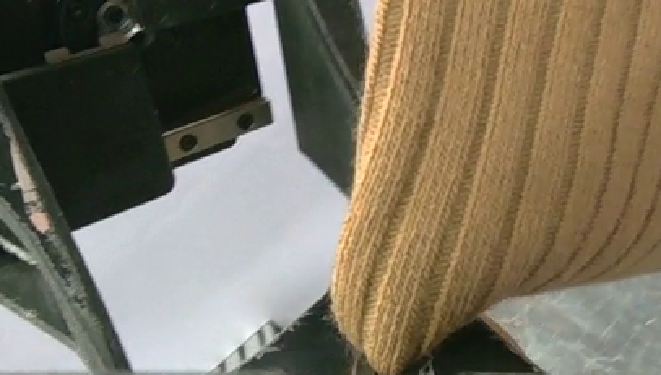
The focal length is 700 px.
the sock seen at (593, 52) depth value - 0.085 metres
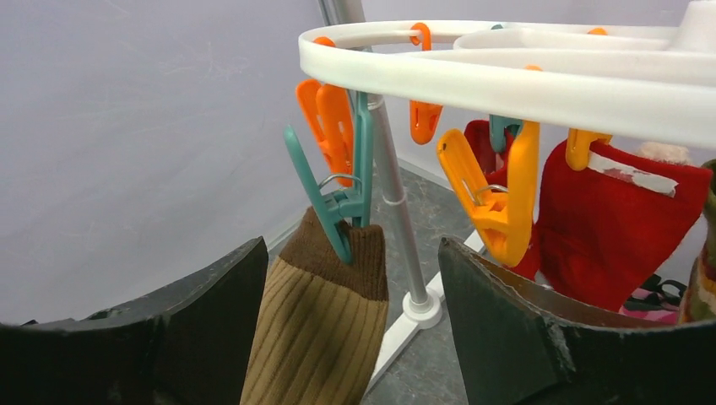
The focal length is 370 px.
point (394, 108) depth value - 0.776 metres
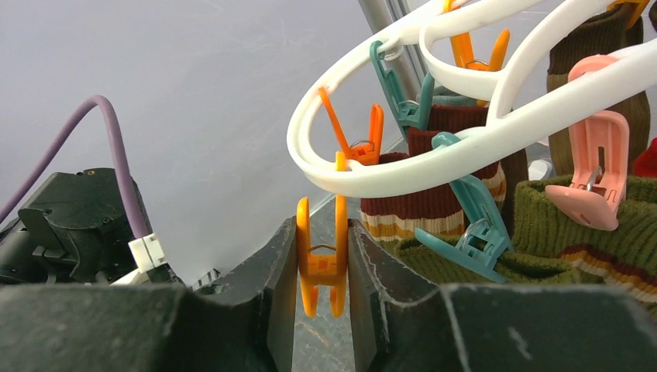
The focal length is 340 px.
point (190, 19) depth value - 0.593 metres
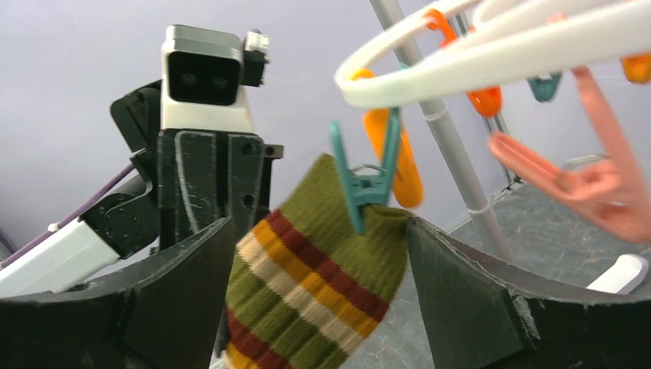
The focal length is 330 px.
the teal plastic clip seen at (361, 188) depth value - 0.144 metres
